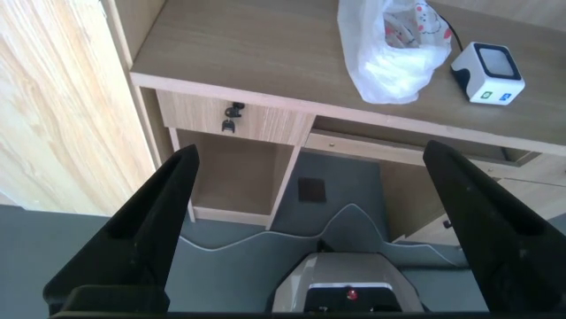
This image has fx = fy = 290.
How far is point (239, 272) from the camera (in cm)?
90.9
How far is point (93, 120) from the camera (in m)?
0.520
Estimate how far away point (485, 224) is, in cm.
9.0
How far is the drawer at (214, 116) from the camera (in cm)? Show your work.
Real size ~ 26.8 cm
Opposite edges: (161, 108), (309, 130)
Apparent size = sqrt((309 - 161)**2 + (130 - 108)**2) = 150 px
Depth = focal length * real size / apparent size = 290 * 26.8 / 150 = 51.8 cm
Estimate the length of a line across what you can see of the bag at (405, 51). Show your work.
Real size ~ 16.5 cm
Opposite edges: (344, 51), (449, 51)
Apparent size = 449 - 344 = 105 px
